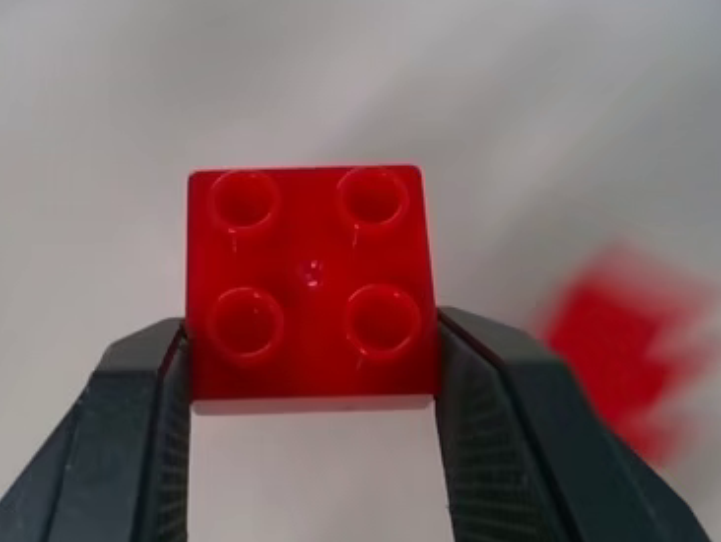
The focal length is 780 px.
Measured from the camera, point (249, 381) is 0.090m away.
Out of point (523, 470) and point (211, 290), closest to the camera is point (523, 470).
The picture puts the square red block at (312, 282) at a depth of 0.094m.
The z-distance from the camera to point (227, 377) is 0.090m.
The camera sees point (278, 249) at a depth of 0.097m.
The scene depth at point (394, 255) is 0.098m.
